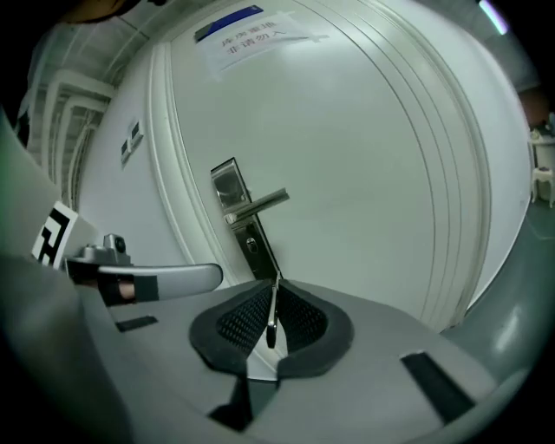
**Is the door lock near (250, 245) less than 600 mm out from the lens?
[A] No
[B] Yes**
B

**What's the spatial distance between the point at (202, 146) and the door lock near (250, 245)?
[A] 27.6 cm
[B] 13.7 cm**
A

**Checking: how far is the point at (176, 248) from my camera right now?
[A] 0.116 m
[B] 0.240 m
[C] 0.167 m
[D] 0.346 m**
D

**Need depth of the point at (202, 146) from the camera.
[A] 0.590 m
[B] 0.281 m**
B

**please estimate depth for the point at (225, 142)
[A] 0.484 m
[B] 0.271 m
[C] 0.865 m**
B

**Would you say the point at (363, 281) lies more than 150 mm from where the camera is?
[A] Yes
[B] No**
A

